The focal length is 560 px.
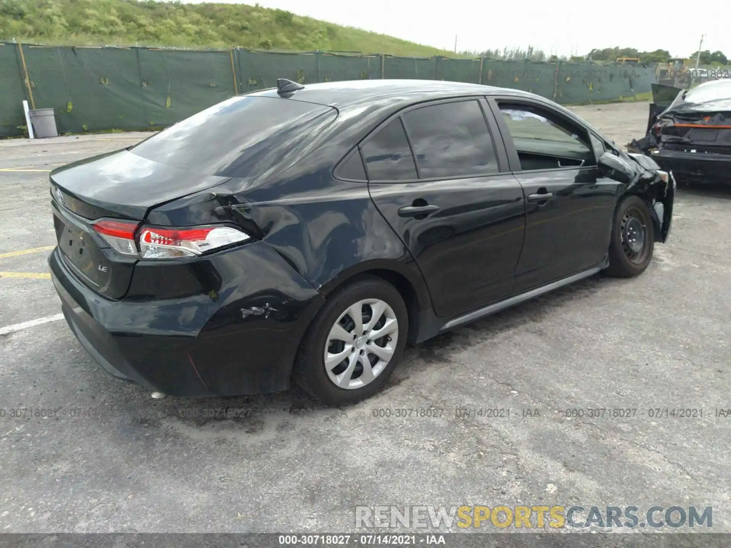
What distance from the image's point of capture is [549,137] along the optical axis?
4336 mm

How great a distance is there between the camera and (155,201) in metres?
2.39

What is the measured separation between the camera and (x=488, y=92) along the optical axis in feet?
11.7

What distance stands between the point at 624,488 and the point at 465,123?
6.99ft

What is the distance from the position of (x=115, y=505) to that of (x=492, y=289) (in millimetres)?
2368

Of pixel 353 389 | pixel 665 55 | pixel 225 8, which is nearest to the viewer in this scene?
pixel 353 389

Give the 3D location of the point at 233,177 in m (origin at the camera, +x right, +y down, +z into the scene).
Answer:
(-0.61, -0.44, 2.59)

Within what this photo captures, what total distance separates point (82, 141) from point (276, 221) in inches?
538

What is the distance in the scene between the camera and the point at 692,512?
229 cm

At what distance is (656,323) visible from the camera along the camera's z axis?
13.2 feet

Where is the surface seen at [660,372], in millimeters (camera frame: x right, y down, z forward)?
(1768, 592, 3355)

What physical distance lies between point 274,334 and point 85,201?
107 centimetres

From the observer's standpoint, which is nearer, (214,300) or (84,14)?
(214,300)

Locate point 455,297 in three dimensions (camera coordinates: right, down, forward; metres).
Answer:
(0.53, 0.14, 3.32)

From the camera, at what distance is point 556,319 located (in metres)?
4.08

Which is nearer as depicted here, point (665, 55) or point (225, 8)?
point (225, 8)

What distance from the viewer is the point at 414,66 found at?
22.3 m

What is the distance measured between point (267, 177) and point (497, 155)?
1600 mm

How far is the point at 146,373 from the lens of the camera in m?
2.46

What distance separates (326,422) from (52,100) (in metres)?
15.5

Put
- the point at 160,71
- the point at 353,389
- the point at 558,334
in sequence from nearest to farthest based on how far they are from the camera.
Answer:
the point at 353,389 → the point at 558,334 → the point at 160,71

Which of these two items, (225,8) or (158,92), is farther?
(225,8)

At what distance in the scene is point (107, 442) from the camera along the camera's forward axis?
266 centimetres
